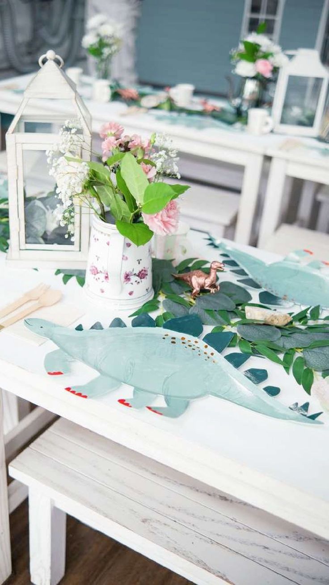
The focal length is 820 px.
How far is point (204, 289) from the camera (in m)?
1.310
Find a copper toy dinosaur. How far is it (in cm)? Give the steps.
Location: (202, 279)
Opposite edges: (175, 277), (223, 269)
Apparent size = √((223 − 175)² + (277 − 269)²) = 49 px
Physical size ≈ 7.6 cm
Depth = focal length × physical size / apparent size = 820 × 7.6 / 49 = 127.2 cm
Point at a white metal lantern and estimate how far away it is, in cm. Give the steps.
Location: (35, 176)
Opposite edges: (41, 266), (49, 50)
Apparent size = √((49 − 41)² + (266 − 50)²) = 216 px
Physical size ≈ 33.8 cm
Depth = focal length × physical size / apparent size = 820 × 33.8 / 216 = 128.3 cm
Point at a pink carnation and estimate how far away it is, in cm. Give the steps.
Location: (163, 219)
Opposite edges: (149, 228), (178, 210)
Apparent size = √((178 − 149)² + (228 − 210)²) = 34 px
Physical size ≈ 4.7 cm
Depth = focal length × physical size / apparent size = 820 × 4.7 / 34 = 113.4 cm
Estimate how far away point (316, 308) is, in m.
1.290
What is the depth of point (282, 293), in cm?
134.2
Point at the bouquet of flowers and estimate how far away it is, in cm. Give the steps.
Location: (118, 181)
Opposite edges: (47, 153), (178, 206)
Apparent size = √((178 − 47)² + (206 − 153)²) = 141 px
Physical size ≈ 20.4 cm
Depth = focal length × physical size / apparent size = 820 × 20.4 / 141 = 118.6 cm
